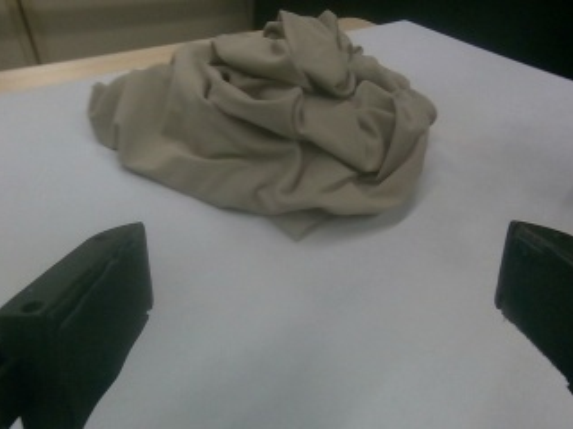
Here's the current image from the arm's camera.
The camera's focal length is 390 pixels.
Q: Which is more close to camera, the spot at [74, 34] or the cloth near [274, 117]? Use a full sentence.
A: When the spot at [74, 34] and the cloth near [274, 117] are compared by distance to the camera, the closer is the cloth near [274, 117].
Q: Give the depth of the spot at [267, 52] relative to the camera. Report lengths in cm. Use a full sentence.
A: From the viewpoint of this photo, the spot at [267, 52] is 23.6 centimetres away.
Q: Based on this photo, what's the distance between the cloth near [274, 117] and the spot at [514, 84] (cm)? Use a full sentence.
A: The real-world distance between the cloth near [274, 117] and the spot at [514, 84] is approximately 37.5 centimetres.
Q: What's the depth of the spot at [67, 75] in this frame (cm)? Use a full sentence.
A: Looking through the camera, the spot at [67, 75] is about 39.8 centimetres away.
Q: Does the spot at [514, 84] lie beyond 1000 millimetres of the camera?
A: No
